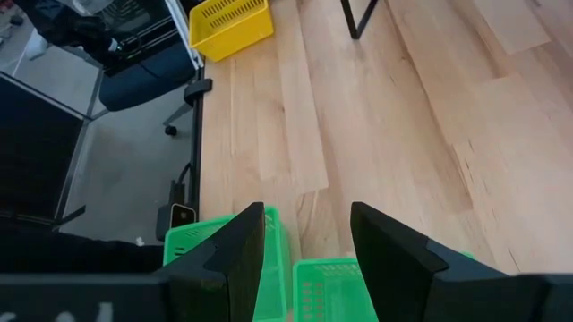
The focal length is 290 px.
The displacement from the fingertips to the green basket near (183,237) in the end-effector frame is 13.4 cm to the left, 15.7 cm down and 20.7 cm forward.
